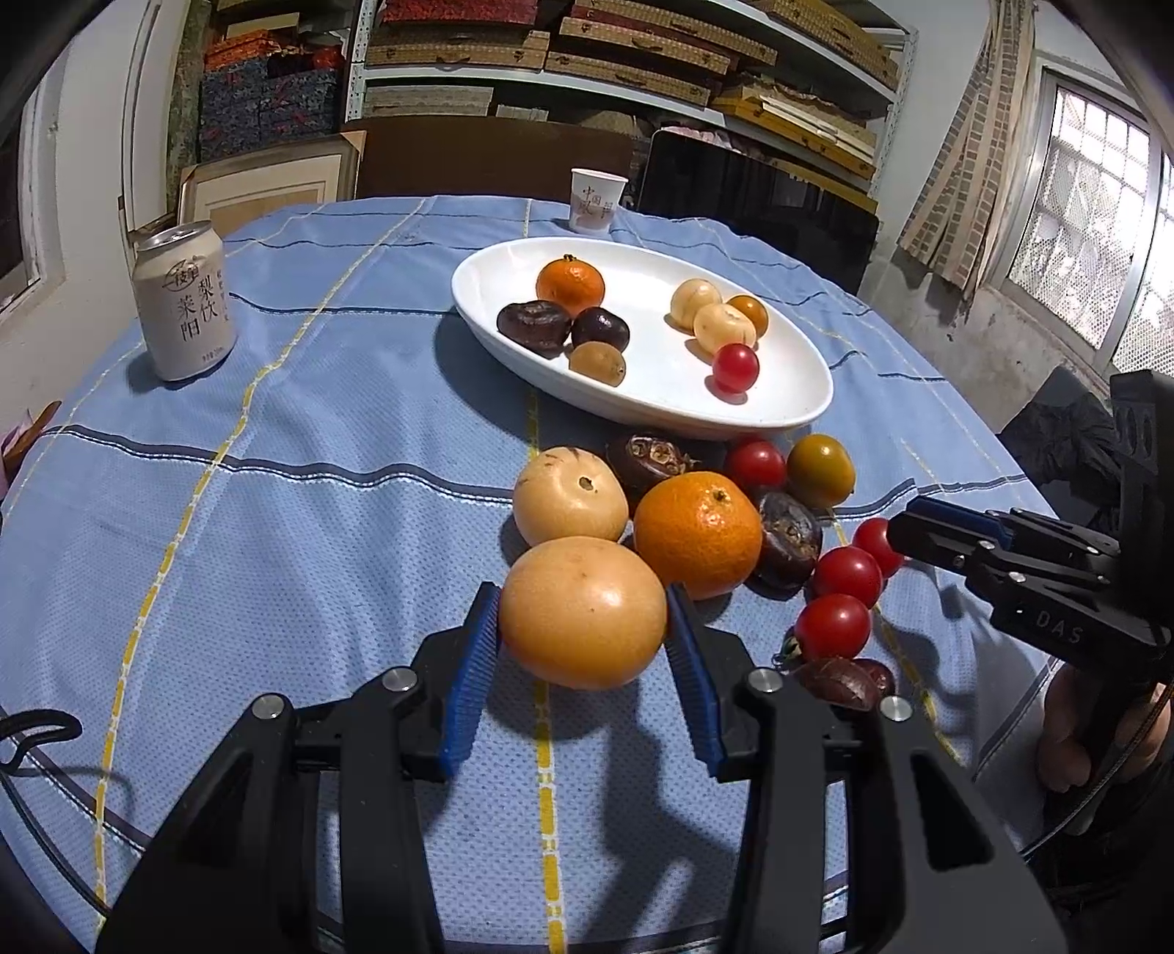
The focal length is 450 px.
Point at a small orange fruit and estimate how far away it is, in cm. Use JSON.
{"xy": [695, 528], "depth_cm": 14.2}
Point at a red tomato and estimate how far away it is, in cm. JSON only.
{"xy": [833, 624], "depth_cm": 13.7}
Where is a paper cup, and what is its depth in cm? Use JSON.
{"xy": [596, 194], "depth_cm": 47.3}
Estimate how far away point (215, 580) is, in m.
0.12
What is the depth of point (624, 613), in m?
0.10
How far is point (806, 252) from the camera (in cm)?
135.6
